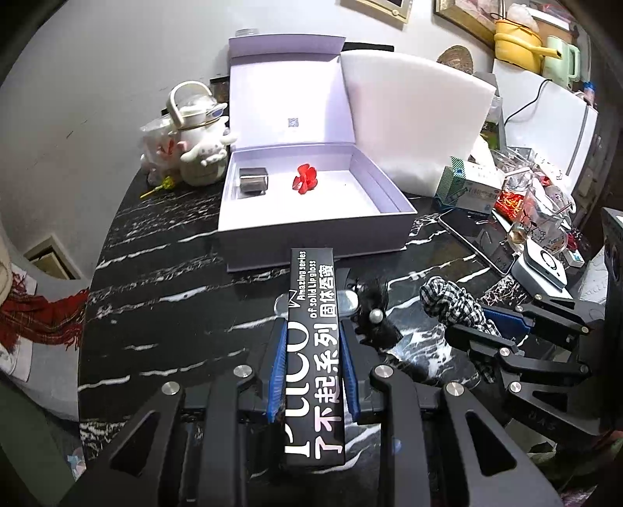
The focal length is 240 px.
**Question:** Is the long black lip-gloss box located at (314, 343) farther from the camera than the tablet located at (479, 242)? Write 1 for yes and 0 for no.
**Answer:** 0

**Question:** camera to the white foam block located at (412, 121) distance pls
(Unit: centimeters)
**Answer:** It's roughly 31.8 centimeters from the lens.

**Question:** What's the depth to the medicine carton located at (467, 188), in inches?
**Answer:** I'd estimate 13.0 inches.

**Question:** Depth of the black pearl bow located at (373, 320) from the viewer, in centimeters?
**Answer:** Its depth is about 19.2 centimeters.

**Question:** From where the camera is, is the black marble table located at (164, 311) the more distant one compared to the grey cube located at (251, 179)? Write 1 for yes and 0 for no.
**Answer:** 0

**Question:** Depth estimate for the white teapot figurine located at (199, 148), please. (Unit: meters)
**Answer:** Estimated at 0.316 meters.

